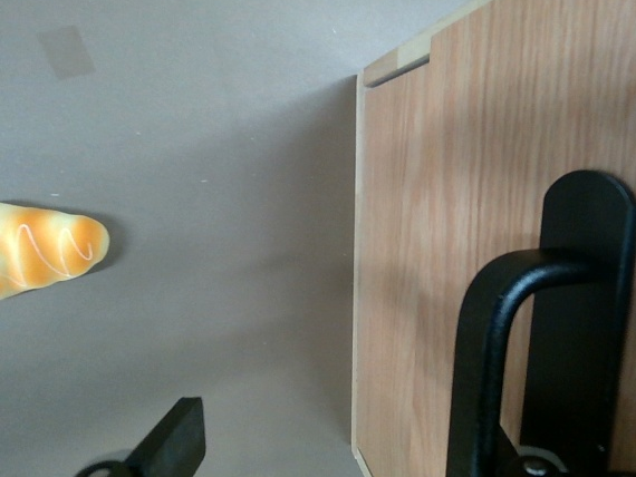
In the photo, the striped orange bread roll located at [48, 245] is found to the left of the gripper.
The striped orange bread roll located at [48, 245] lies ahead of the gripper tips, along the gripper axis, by 11.6 centimeters.
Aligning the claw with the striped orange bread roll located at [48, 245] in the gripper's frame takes 18.4 centimeters left and 3.3 centimeters up.
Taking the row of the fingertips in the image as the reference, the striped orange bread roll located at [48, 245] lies above it.
